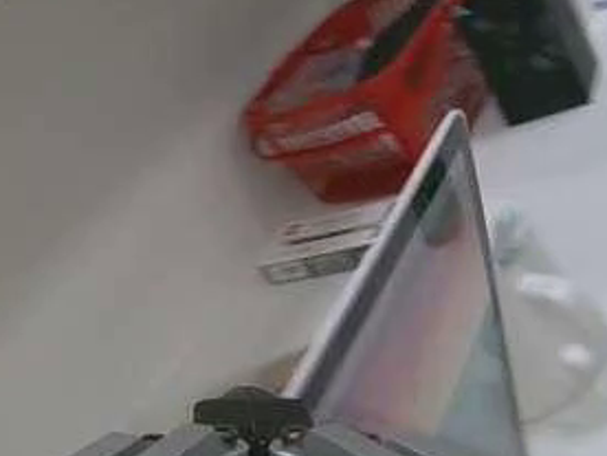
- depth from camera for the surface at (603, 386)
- ~19.9in.
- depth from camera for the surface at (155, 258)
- ~27.9in.
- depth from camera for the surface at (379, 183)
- ~30.5in.
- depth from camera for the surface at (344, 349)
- ~9.3in.
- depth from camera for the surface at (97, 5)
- ~27.1in.
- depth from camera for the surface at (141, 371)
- ~26.6in.
